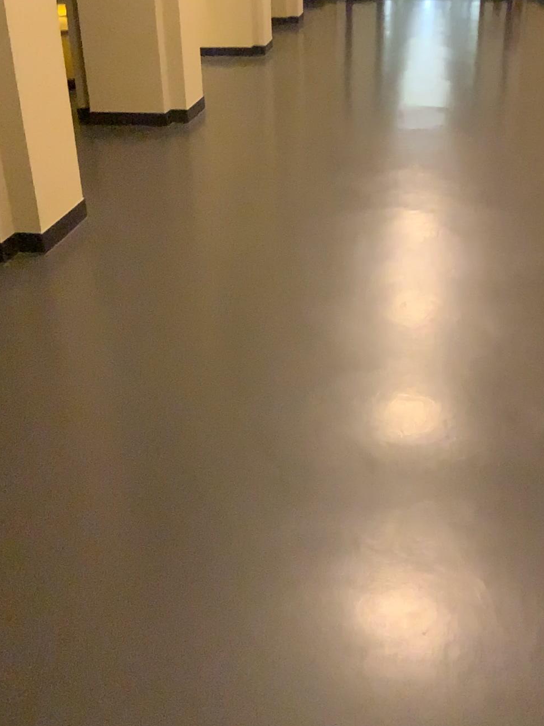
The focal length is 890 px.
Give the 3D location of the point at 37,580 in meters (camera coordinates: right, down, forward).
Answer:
(-0.53, 0.49, 2.06)

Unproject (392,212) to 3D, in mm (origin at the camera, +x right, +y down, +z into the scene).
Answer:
(594, -741, 4314)

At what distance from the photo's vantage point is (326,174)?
191 inches

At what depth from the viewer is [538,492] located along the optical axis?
90.4 inches

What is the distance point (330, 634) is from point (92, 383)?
133 centimetres

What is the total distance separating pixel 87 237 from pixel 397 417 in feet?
6.91

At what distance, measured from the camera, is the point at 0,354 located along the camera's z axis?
312 centimetres

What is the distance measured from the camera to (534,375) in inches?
112

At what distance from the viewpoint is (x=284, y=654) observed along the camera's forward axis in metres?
1.84

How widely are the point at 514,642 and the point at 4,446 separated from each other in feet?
4.95

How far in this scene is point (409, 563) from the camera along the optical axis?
207 centimetres

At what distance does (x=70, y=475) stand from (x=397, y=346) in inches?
48.2

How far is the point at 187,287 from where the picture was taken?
3.59 meters

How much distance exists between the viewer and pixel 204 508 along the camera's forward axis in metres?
2.29

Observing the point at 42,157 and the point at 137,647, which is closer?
the point at 137,647

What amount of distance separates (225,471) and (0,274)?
184 centimetres

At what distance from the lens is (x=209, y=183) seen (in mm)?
4801

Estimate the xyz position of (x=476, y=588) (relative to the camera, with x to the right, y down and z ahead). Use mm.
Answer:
(458, 504, 1988)

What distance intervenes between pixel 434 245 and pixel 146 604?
7.94 ft
